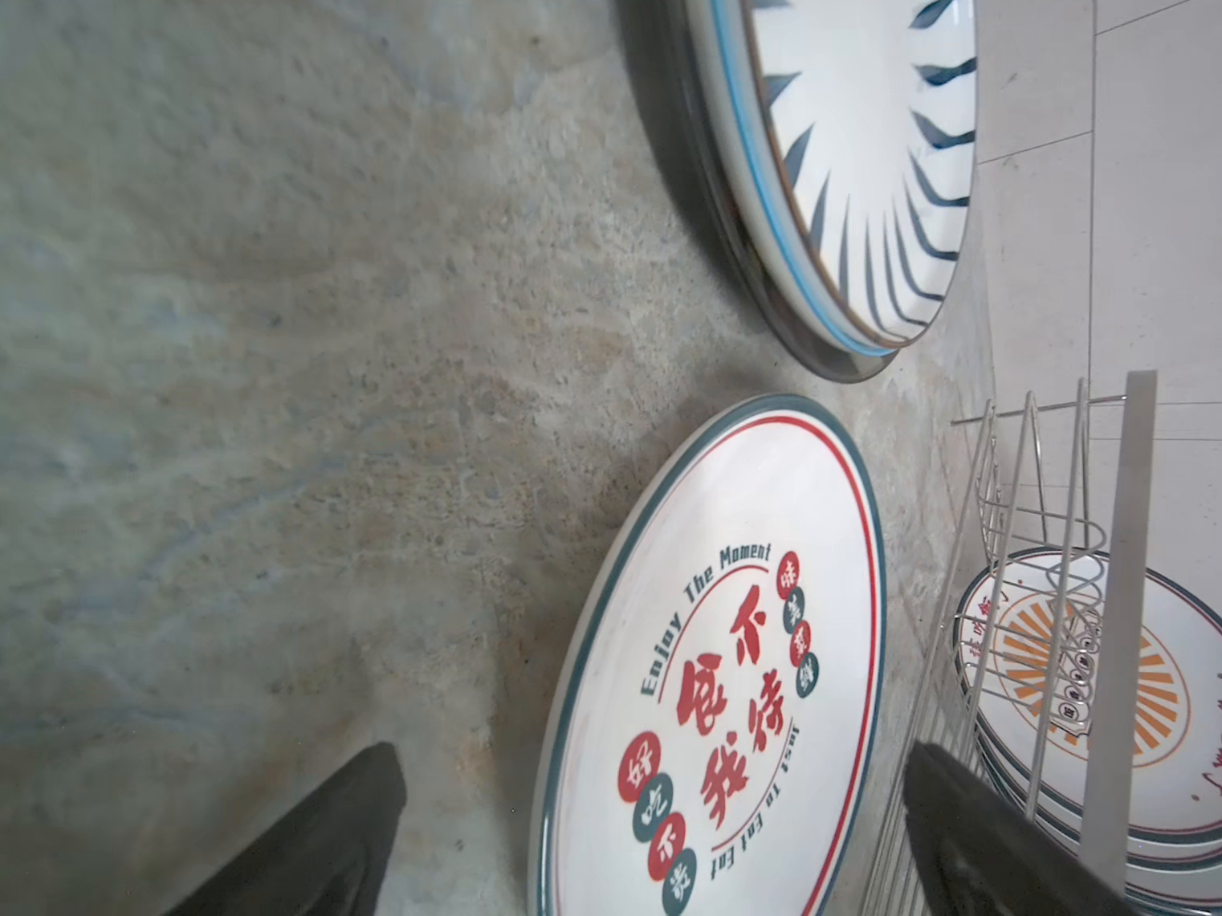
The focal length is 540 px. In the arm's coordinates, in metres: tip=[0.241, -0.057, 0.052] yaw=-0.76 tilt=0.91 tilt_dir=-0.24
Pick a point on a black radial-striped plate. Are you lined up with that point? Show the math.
Black radial-striped plate: pixel (849, 144)
Going straight down, the gripper lands at: (491, 691)
Offset right in the picture ≈ 0.128 m
Offset up in the picture ≈ 0.151 m
Picture right, in the arm's axes = (cos(yaw), sin(yaw)) = (cos(-0.76), sin(-0.76)) = (0.725, -0.689)
Picture up, in the arm's axes = (-sin(yaw), cos(yaw)) = (0.689, 0.725)
Move = offset right × picture right + offset up × picture up = 0.128 × (0.725, -0.689) + 0.151 × (0.689, 0.725) = (0.197, 0.021) m
Goal = tip + move = (0.241, -0.057) + (0.197, 0.021) = (0.438, -0.036) m
Distance to move = √(0.197² + 0.021²) = 0.198 m
Lined up (within 0.02 m)? 0.198 ≥ 0.02, so no
